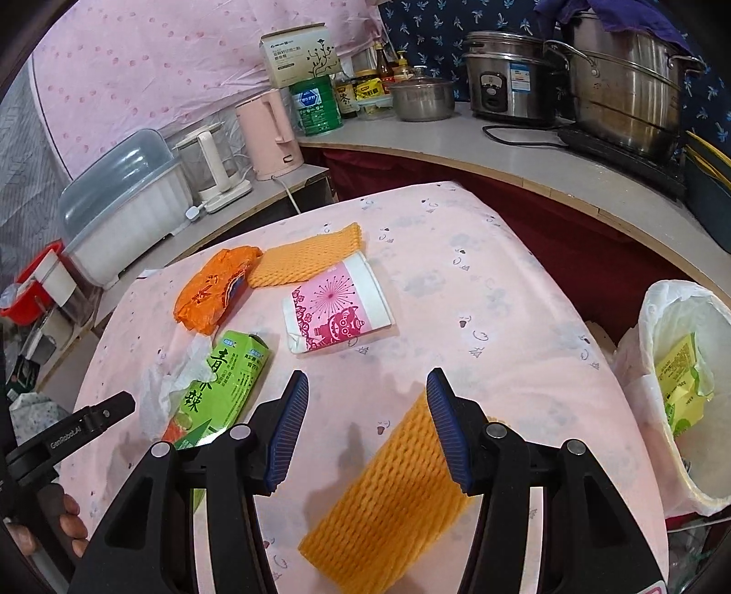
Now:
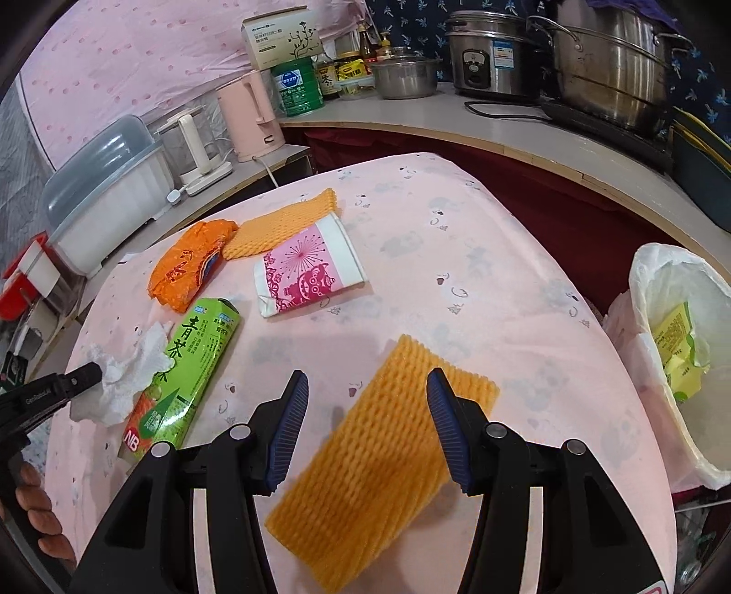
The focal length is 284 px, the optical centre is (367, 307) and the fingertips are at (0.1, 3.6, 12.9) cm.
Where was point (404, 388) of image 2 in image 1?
[430, 430]
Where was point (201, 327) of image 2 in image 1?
[231, 361]
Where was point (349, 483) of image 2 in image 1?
[378, 513]
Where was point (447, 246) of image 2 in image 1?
[469, 286]
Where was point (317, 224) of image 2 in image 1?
[345, 264]
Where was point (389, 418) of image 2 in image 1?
[416, 456]
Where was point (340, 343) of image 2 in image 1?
[369, 382]
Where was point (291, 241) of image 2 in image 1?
[320, 279]
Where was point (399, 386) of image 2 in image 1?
[425, 428]
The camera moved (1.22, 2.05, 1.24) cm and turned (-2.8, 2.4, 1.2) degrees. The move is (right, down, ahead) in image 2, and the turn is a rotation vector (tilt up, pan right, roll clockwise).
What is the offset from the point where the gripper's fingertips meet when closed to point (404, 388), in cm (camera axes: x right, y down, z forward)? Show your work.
Match in image 1: (430, 430)
Lens distortion: too large to triangulate
Depth ~ 14.3 cm
Right of the camera = (x - centre x) * depth / focal length = (404 - 367) * 14.3 / 284 = 1.9 cm
Down from the camera = (y - centre y) * depth / focal length = (388 - 307) * 14.3 / 284 = 4.1 cm
Offset = (right, down, depth) - fingertips = (1.9, 4.1, 14.3) - (0.1, 3.6, 12.9) = (1.8, 0.5, 1.4) cm
If I closed now, would that point be between the fingertips? maybe
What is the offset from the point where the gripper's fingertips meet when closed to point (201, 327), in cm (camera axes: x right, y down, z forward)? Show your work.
Match in image 1: (231, 361)
Lens distortion: too large to triangulate
Depth ~ 20.4 cm
Right of the camera ~ -13.6 cm
Down from the camera ~ 1.7 cm
Offset = (right, down, depth) - fingertips = (-13.6, 1.7, 20.4) - (0.1, 3.6, 12.9) = (-13.7, -1.9, 7.5) cm
If I closed now, would that point be between the fingertips? no
